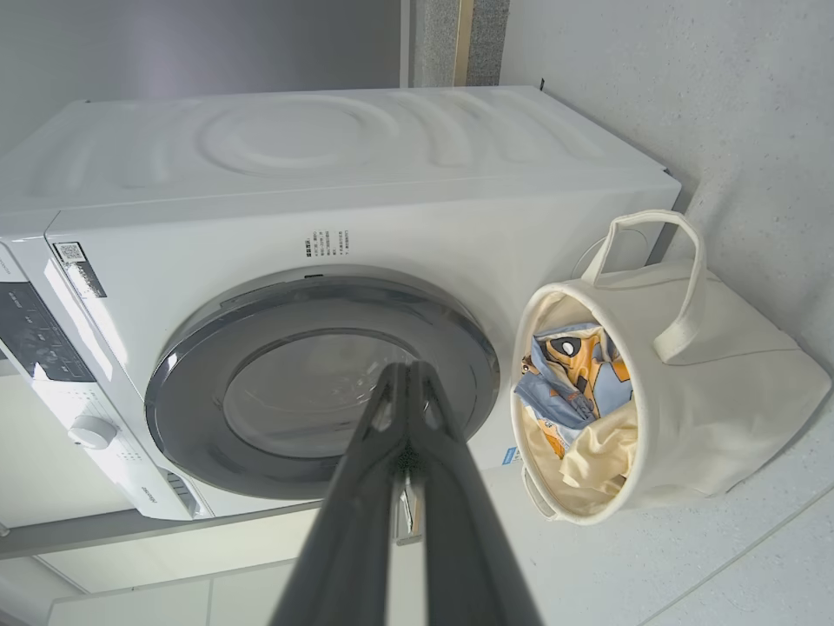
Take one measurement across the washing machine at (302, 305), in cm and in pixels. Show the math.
True size: about 67.9 cm
Edges: (293, 93), (311, 500)
Size in pixels = sqrt((311 - 293)^2 + (500 - 93)^2) = 407 px
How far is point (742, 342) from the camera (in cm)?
41.2
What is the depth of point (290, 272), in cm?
47.3
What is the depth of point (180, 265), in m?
0.442
